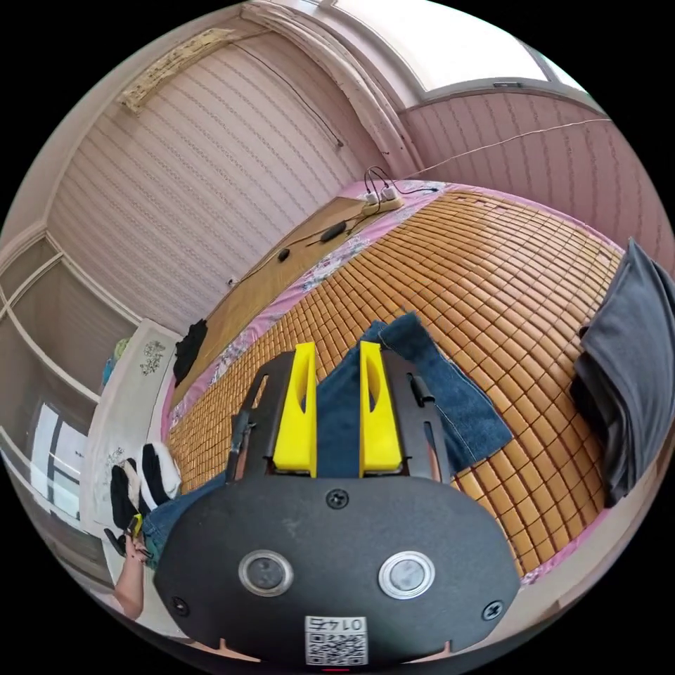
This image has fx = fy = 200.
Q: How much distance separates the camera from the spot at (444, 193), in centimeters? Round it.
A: 54 centimeters.
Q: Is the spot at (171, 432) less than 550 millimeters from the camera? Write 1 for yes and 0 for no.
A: 0
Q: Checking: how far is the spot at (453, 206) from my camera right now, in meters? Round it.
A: 0.48 meters.
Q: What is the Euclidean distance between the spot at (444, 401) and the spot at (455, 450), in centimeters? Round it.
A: 7 centimeters.
